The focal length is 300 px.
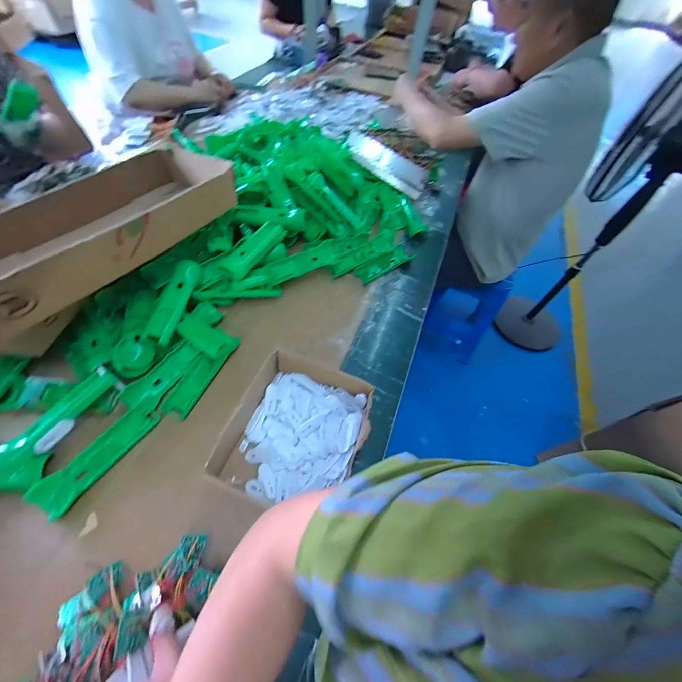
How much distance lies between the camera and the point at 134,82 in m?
1.02

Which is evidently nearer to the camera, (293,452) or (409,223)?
(293,452)

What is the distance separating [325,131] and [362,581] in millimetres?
1248

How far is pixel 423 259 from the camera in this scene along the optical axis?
749 mm

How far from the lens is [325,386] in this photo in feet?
1.61

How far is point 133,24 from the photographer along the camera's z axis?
3.300ft

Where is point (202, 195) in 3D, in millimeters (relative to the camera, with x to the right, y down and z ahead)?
(-228, -239, 487)

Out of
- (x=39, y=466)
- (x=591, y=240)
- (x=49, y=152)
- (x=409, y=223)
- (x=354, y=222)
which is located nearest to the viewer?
(x=39, y=466)

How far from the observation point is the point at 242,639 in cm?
21.6

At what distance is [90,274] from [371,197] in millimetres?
626

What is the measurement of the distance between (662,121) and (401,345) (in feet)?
3.01

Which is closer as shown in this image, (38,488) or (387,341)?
(38,488)

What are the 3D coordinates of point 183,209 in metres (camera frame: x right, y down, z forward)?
(-0.251, -0.210, 0.474)

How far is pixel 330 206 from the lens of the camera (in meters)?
0.68

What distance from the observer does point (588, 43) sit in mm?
619

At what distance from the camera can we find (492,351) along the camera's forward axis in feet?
5.34

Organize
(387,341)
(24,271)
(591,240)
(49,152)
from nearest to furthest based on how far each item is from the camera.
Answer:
(24,271), (387,341), (49,152), (591,240)

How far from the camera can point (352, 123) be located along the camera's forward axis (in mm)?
1124

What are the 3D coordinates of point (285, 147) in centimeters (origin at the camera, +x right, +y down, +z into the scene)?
(-13.9, -48.4, 74.0)

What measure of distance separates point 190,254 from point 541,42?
3.018 ft

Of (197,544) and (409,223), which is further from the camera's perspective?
(409,223)

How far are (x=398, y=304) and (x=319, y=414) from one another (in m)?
0.32

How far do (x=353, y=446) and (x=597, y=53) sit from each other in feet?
3.06
